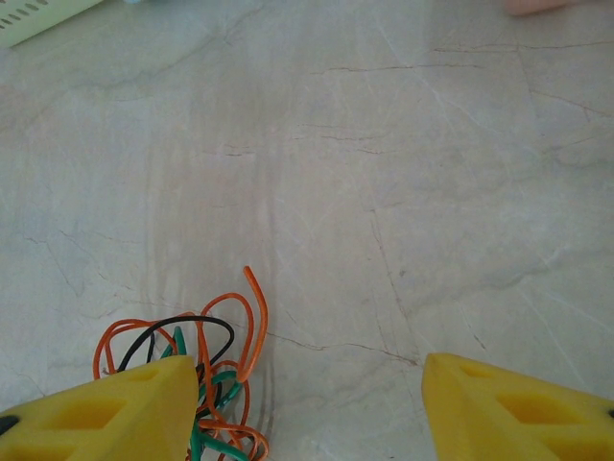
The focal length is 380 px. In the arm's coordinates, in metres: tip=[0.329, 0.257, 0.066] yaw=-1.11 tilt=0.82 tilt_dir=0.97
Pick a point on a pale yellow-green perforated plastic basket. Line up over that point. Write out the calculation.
Pale yellow-green perforated plastic basket: at (24, 18)
Going straight down, the gripper lands at: (375, 356)
Error right in the picture: about -0.269 m
Error up in the picture: about 0.251 m
Picture right, in the arm's axes = (cos(yaw), sin(yaw)) = (cos(-1.11), sin(-1.11)) = (0.445, -0.896)
Picture up, in the arm's axes = (-sin(yaw), cos(yaw)) = (0.896, 0.445)
Move = error right * picture right + error up * picture up = -0.269 * (0.445, -0.896) + 0.251 * (0.896, 0.445) = (0.105, 0.353) m
Goal = tip + move = (0.329, 0.257) + (0.105, 0.353) = (0.434, 0.610) m
Distance to move = sqrt(0.105^2 + 0.353^2) = 0.368 m
Lined up before moving (within 0.02 m)? 0.368 >= 0.02, so no
